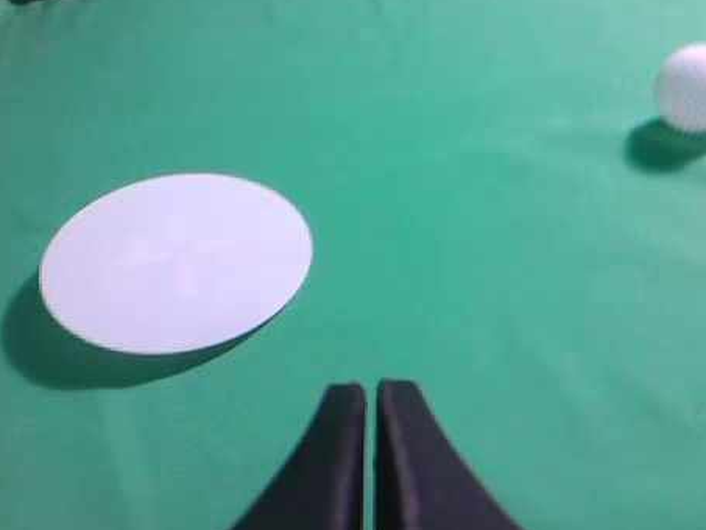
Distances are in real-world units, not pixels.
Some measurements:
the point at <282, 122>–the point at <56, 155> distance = 0.134 m.
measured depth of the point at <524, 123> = 0.404 m.
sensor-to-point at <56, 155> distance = 0.450 m.
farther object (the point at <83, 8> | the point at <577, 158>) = The point at <83, 8>.
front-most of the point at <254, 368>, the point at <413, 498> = The point at <413, 498>.
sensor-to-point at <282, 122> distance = 0.442 m.
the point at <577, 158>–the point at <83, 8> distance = 0.441 m.
